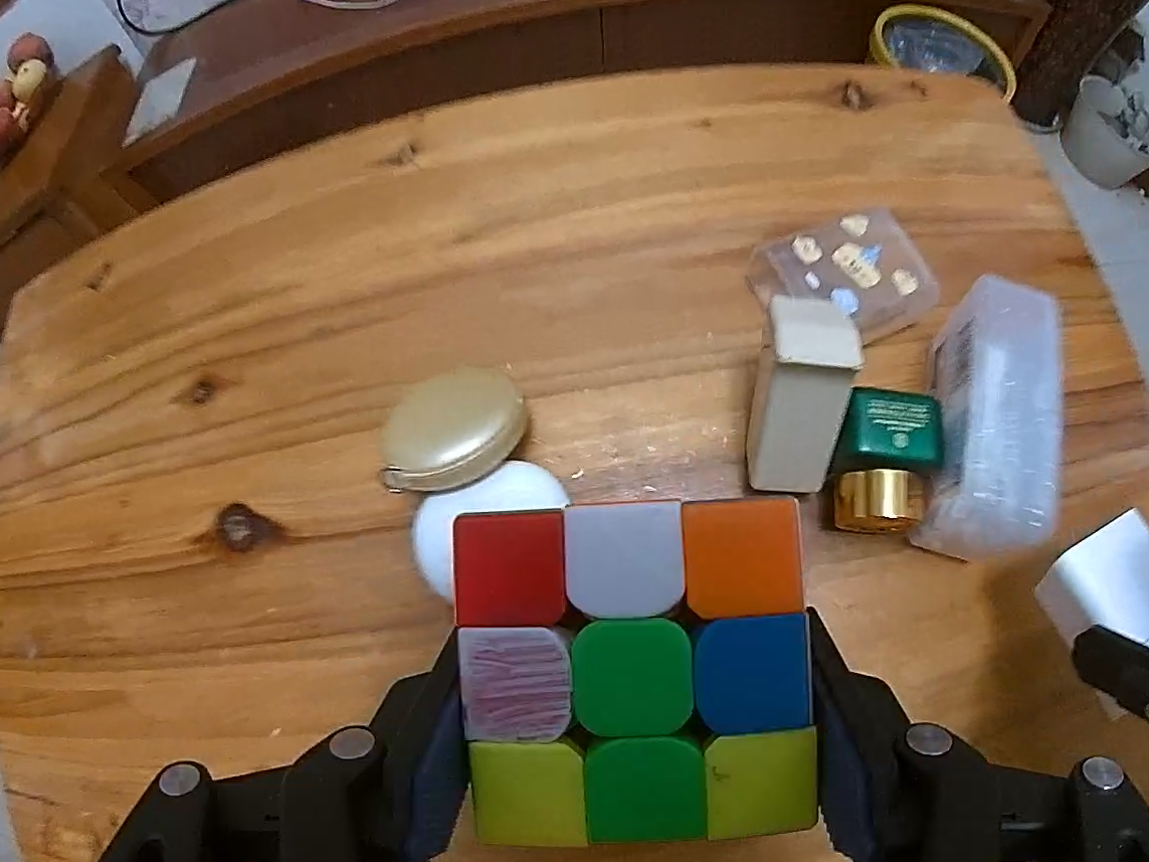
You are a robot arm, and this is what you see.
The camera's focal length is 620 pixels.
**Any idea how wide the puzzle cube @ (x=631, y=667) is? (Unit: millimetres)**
about 16 millimetres

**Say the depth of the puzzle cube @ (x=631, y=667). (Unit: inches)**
about 3.1 inches

